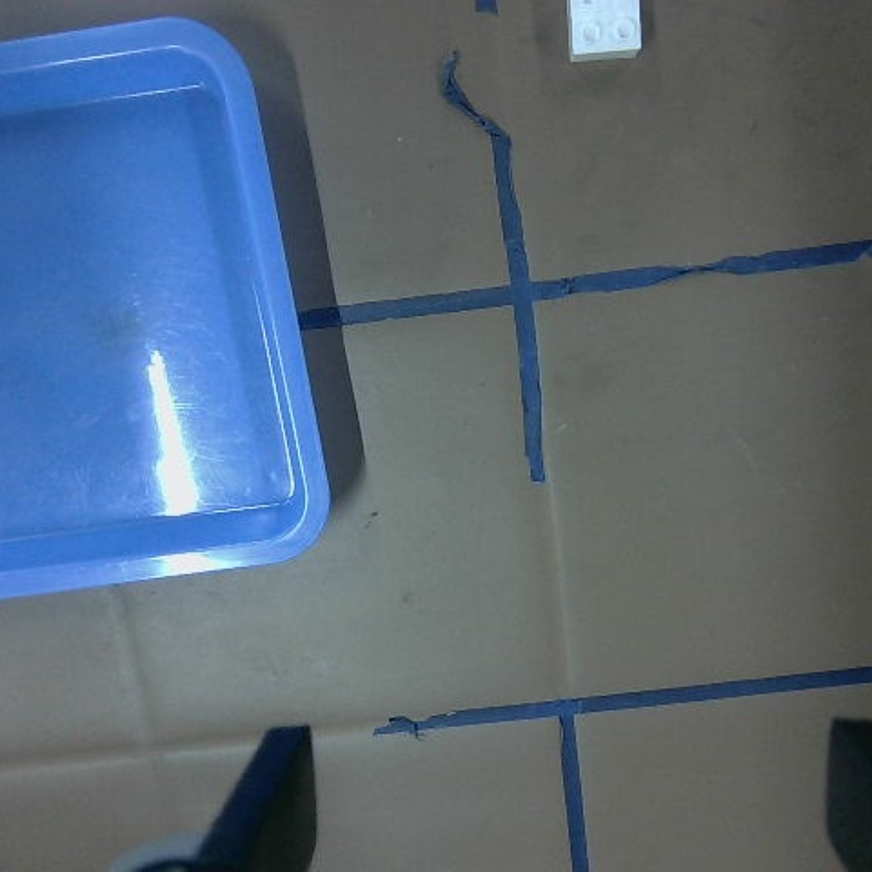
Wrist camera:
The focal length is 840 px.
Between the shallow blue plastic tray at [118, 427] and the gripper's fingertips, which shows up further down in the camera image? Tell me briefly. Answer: In the camera image, the gripper's fingertips appear further down.
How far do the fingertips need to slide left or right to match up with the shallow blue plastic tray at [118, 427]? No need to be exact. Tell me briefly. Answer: It's 22 cm to the left.
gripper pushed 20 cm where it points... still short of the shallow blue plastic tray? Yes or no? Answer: Yes
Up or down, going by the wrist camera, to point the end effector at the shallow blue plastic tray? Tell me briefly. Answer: Shift up.
